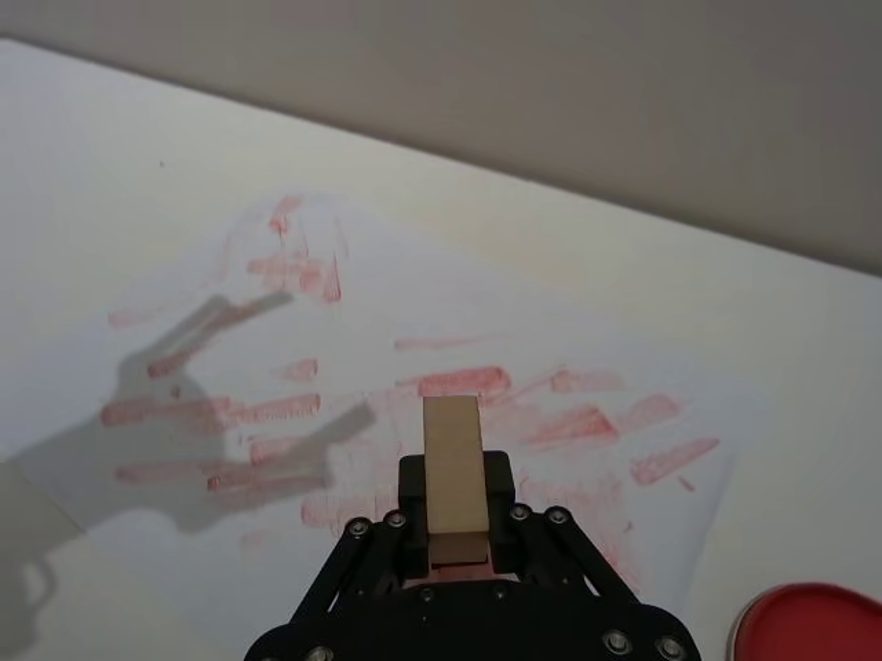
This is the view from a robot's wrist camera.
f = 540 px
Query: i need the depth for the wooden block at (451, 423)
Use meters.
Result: 0.173 m or so.
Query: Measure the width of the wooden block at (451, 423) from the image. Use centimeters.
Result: About 1.8 cm, judging by the image.
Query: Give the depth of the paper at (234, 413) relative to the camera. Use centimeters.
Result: Approximately 24.1 cm.
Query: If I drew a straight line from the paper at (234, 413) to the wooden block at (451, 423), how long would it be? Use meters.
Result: Around 0.117 m, point to point.
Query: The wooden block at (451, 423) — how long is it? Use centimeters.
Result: Around 5.0 cm long.
